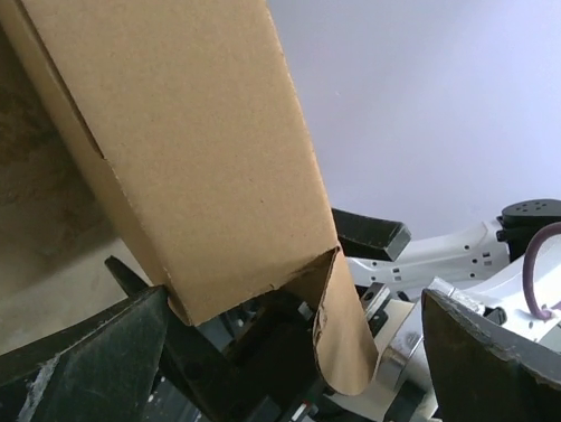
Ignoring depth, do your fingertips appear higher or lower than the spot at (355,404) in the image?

In the image, the fingertips appear higher than the spot at (355,404).

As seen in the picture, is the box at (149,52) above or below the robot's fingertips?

The box at (149,52) appears above the robot's fingertips in the picture.

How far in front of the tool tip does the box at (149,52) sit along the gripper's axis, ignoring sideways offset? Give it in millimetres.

That'd be 39 mm.

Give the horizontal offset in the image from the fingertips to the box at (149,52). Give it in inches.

About 1.6 in to the left.

